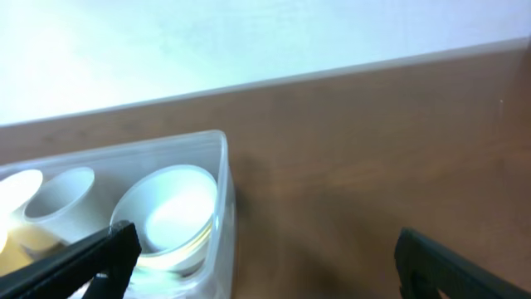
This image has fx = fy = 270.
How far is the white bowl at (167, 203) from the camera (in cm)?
30.7
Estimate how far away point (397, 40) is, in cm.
57.9
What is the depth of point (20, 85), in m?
0.61
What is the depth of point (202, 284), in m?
0.20
